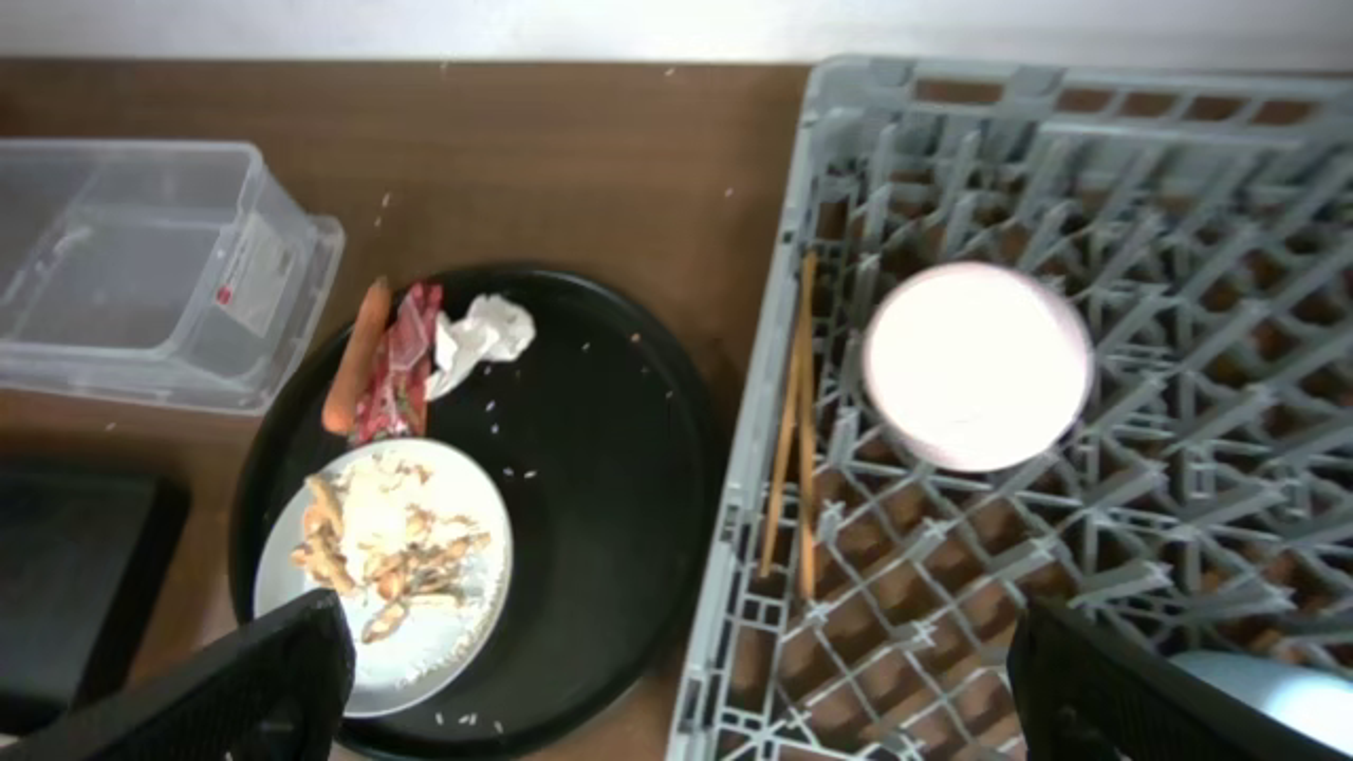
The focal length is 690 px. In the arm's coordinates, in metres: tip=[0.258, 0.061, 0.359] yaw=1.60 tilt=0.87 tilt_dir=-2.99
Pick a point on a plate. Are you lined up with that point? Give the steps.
Plate: at (392, 656)
Spot straight below the gripper: (753, 681)
Error right in the image ≈ -0.240 m
Error up in the image ≈ 0.013 m
Image right, in the arm's axes = (cos(yaw), sin(yaw)) = (cos(1.60), sin(1.60)) = (-0.029, 1.000)
Image up, in the arm's axes = (-sin(yaw), cos(yaw)) = (-1.000, -0.029)
Move = error right · image right + error up · image up = -0.240 · (-0.029, 1.000) + 0.013 · (-1.000, -0.029) = (-0.006, -0.240) m
Target = tip + move = (0.258, 0.061) + (-0.006, -0.240) = (0.252, -0.179) m
Distance to move = √((-0.006)² + (-0.240)²) = 0.240 m
Lined up (within 0.02 m)? 0.240 ≥ 0.02, so no
